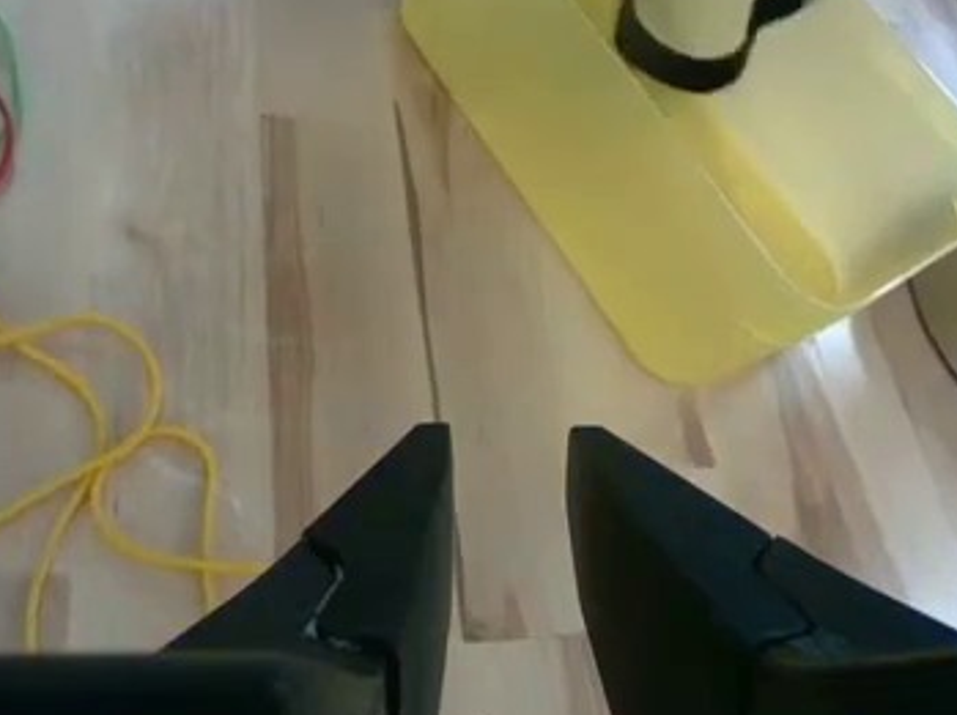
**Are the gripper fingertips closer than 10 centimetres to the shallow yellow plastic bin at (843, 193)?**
No

